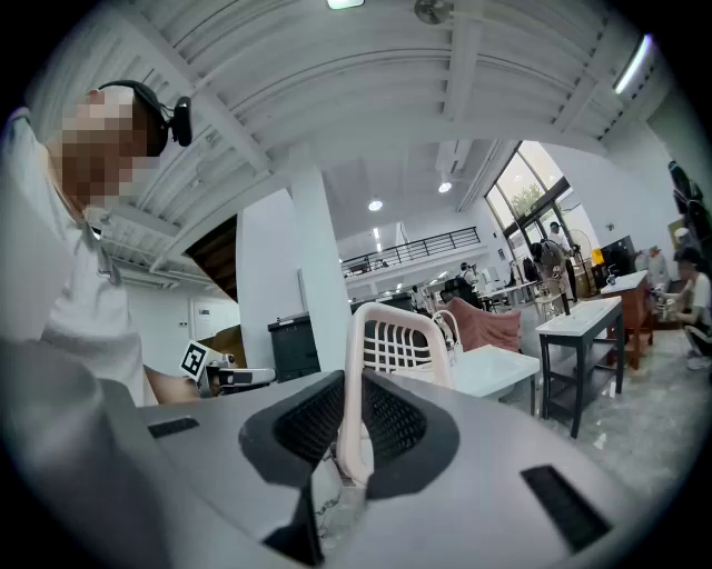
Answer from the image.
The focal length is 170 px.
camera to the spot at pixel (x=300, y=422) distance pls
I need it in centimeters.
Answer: 6
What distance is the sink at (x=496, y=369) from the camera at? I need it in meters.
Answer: 0.72
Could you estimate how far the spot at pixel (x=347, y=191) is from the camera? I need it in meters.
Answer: 5.70
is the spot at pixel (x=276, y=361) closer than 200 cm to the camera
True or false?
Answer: true
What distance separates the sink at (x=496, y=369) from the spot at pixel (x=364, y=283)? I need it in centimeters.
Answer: 594
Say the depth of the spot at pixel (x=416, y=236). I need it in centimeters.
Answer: 672
